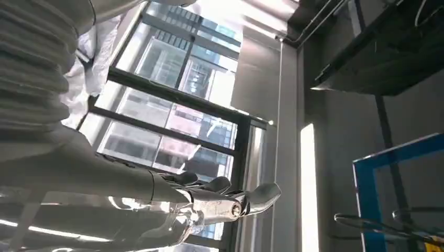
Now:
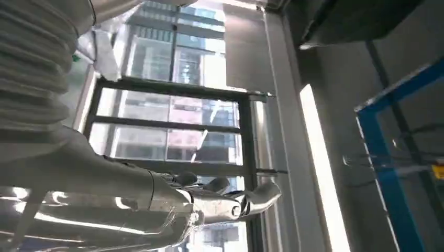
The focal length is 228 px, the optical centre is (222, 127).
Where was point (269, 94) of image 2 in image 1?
[270, 123]
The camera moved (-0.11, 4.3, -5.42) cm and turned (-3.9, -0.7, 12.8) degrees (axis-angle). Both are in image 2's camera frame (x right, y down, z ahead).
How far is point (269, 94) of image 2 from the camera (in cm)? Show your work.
In image 1: (270, 123)
Lens distortion: small
Without the rotation = (270, 123) rotated by (3.9, 0.7, -12.8) degrees = (269, 97)
Disparity in y = 97 - 94 = 3 px, too small to triangulate
Depth by eye ≈ 369.3 cm
